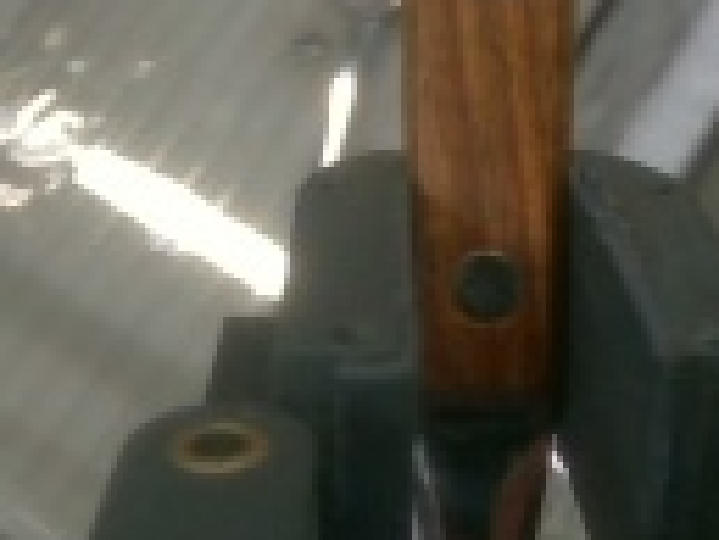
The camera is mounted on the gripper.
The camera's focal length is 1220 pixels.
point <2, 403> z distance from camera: 11 in
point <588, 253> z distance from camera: 3 in
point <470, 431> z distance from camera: 4 in
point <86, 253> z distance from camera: 11 in
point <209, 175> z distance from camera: 11 in
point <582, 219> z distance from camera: 3 in
